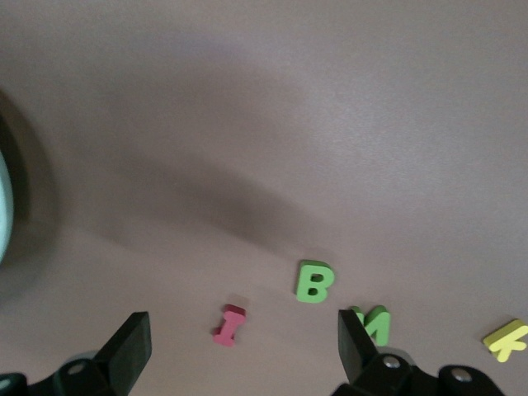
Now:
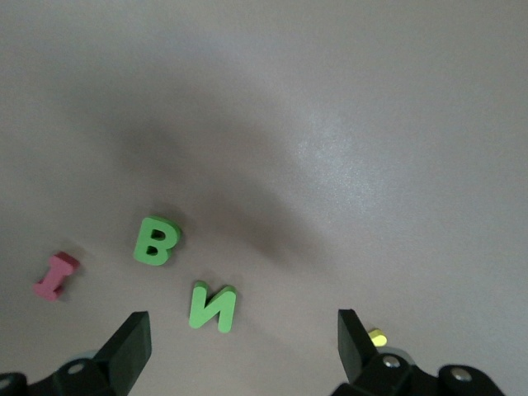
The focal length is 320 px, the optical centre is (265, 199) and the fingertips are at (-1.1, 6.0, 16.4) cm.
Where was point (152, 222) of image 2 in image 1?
[310, 268]
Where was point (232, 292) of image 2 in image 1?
[386, 311]
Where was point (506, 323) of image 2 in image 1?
out of view
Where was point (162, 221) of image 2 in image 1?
[319, 265]
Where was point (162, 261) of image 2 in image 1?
[322, 298]
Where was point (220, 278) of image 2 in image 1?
[370, 301]
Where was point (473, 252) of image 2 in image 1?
out of view
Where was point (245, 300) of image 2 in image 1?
[396, 315]
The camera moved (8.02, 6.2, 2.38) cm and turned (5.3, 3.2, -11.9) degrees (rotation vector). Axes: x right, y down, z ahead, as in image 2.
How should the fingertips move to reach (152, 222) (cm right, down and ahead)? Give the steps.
Match in image 1: (310, 268)
Lens distortion: small
With the camera's turn undone = (310, 268) rotated by (-5.3, -3.2, 11.9) degrees = (274, 305)
Shift in x = 274 - 152 = 122 px
Pixels from centre = 274 - 265 = 9 px
Depth = (focal length * move right - pixels from centre * move ahead) / shift = (320 * 8.02 - 9 * 2.38) / 122 = (2566.4 - 21.42) / 122 = 2544.98 / 122 = 20.9 cm
Right of the camera = (x - centre x) * depth / focal length = (152 - 265) * 20.9 / 320 = -7.4 cm
Down from the camera = (y - centre y) * depth / focal length = (222 - 199) * 20.9 / 320 = 1.5 cm
From the fingertips = (right, down, depth) - fingertips = (-7.4, 1.5, 20.9) - (-1.1, 6.0, 16.4) = (-6.3, -4.5, 4.5) cm
Between the fingers? no
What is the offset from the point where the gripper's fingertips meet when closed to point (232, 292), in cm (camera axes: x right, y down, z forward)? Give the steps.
Match in image 1: (386, 311)
Lens distortion: small
With the camera's turn undone = (386, 311) rotated by (-5.3, -3.2, 11.9) degrees = (341, 365)
Shift in x = 341 - 232 = 109 px
Pixels from centre = 341 - 265 = 76 px
Depth = (focal length * move right - pixels from centre * move ahead) / shift = (320 * 8.02 - 76 * 2.38) / 109 = (2566.4 - 180.88) / 109 = 2385.52 / 109 = 21.9 cm
Right of the camera = (x - centre x) * depth / focal length = (232 - 265) * 21.9 / 320 = -2.3 cm
Down from the camera = (y - centre y) * depth / focal length = (292 - 199) * 21.9 / 320 = 6.4 cm
From the fingertips = (right, down, depth) - fingertips = (-2.3, 6.4, 21.9) - (-1.1, 6.0, 16.4) = (-1.2, 0.4, 5.5) cm
Between the fingers? no
